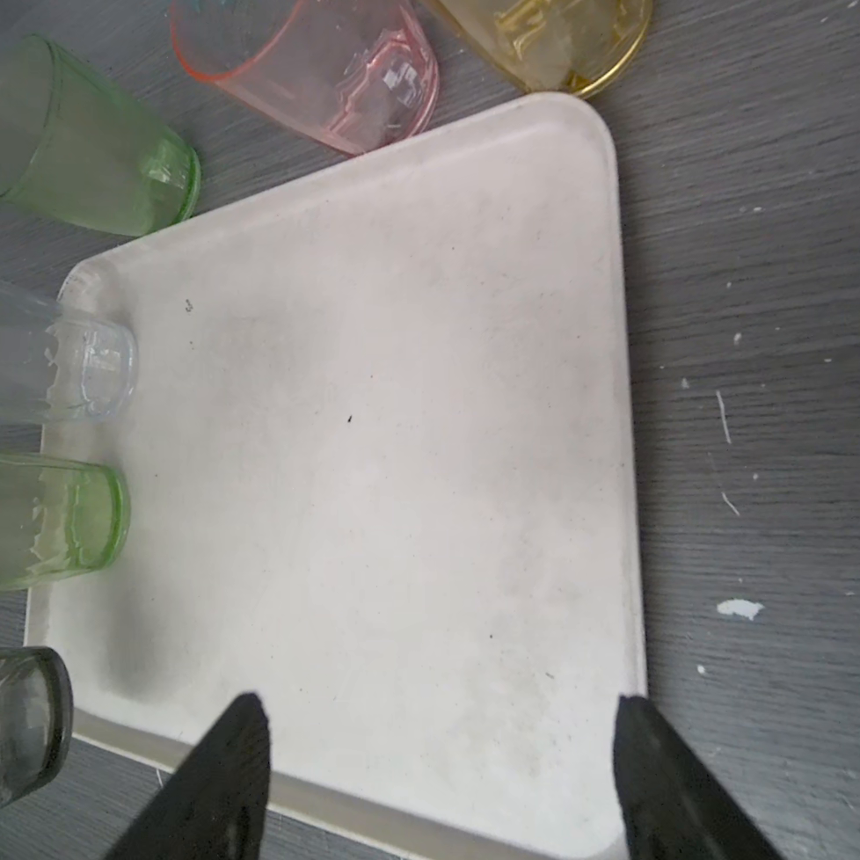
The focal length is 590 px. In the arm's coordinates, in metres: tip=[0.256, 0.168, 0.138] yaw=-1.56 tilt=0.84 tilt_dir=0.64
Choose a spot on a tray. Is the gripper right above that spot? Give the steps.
Tray: pixel (369, 438)
Spot straight below the gripper: (661, 612)
Offset right in the picture ≈ -0.122 m
Offset up in the picture ≈ 0.058 m
Picture right, in the arm's axes = (cos(yaw), sin(yaw)) = (cos(-1.56), sin(-1.56)) = (0.011, -1.000)
Picture up, in the arm's axes = (-sin(yaw), cos(yaw)) = (1.000, 0.011)
Move = offset right · picture right + offset up · picture up = -0.122 · (0.011, -1.000) + 0.058 · (1.000, 0.011) = (0.057, 0.123) m
Goal = tip + move = (0.256, 0.168) + (0.057, 0.123) = (0.313, 0.291) m
Distance to move = √(0.057² + 0.123²) = 0.136 m
Lined up (within 0.02 m)? 0.136 ≥ 0.02, so no
